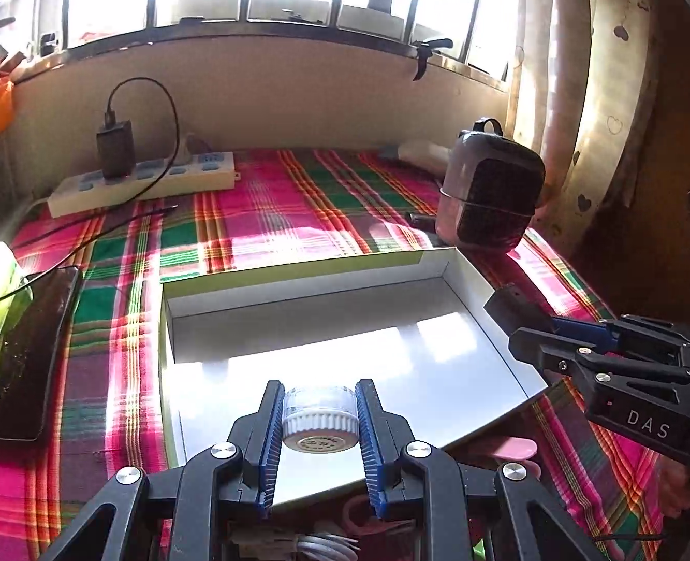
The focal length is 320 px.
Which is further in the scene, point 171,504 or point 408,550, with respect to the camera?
point 408,550

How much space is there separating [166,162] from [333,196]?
0.22 meters

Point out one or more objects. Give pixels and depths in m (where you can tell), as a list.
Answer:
- white box (480,316)
- coiled white cable (320,546)
- small clear jar (320,414)
- plaid cloth (268,199): 0.356 m

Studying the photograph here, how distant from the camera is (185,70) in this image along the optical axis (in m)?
0.35

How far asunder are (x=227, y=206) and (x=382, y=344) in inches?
9.01

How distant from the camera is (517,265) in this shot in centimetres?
35.7

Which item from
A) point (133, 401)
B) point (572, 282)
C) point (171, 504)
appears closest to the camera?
point (171, 504)

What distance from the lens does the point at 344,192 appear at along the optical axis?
1.324 ft

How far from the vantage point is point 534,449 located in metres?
0.13

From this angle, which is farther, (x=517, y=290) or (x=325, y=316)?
(x=325, y=316)

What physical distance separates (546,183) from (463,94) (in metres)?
0.25

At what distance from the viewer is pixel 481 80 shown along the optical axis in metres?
0.53

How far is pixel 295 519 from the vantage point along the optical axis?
119mm

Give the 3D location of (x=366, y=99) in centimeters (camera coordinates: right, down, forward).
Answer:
(4.2, -31.5, 49.2)

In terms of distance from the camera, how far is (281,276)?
223mm

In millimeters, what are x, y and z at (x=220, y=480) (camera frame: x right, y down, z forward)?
(-29, 48, 62)

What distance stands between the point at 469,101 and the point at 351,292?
55.2 cm

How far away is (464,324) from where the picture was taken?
25.5cm
